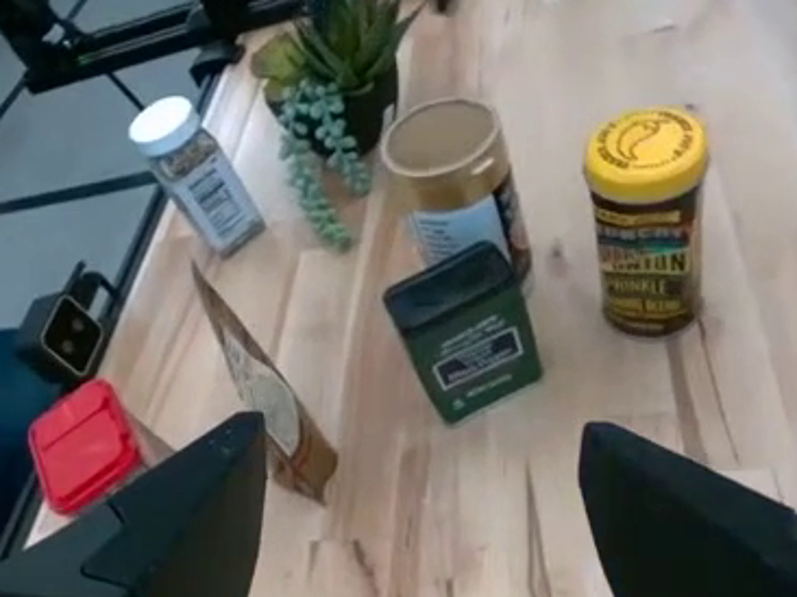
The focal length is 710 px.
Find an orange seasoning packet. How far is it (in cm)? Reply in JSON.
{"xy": [303, 456], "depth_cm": 33.8}
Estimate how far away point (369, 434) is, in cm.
37.9
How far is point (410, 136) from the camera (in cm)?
34.4
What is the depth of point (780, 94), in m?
0.430
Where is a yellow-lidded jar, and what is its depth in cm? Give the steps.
Location: (647, 151)
Endpoints: (597, 222), (697, 222)
Apparent span = 697 - 597 = 100 px
Actual span ≈ 4.1 cm
Depth = focal length · actual span / apparent span = 710 · 4.1 / 100 = 29.1 cm
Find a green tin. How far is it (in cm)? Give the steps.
Location: (458, 310)
Endpoints: (411, 360), (524, 304)
Apparent span = √((524 - 411)² + (360 - 304)²) = 126 px
Actual span ≈ 5.7 cm
Depth = focal length · actual span / apparent span = 710 · 5.7 / 126 = 32.1 cm
